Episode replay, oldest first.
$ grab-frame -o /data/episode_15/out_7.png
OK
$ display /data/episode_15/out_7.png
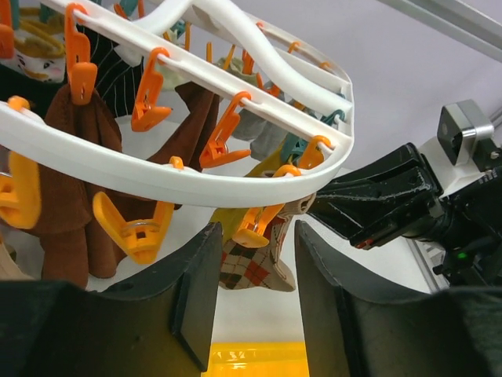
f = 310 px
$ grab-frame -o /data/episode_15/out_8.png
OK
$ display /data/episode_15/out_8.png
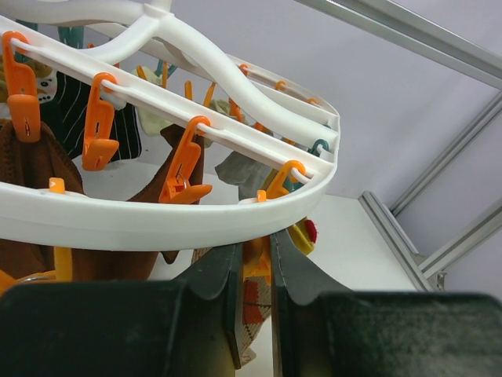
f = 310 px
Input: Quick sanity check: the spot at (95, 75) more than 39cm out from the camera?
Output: no
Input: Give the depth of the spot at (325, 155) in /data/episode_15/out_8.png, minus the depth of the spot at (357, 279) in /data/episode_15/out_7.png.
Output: 11.8cm
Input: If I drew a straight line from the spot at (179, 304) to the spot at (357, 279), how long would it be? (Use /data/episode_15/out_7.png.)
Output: 4.5cm
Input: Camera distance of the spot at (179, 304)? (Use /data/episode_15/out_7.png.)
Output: 7.1cm
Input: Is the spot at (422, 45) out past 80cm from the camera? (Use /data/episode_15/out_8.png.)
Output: no
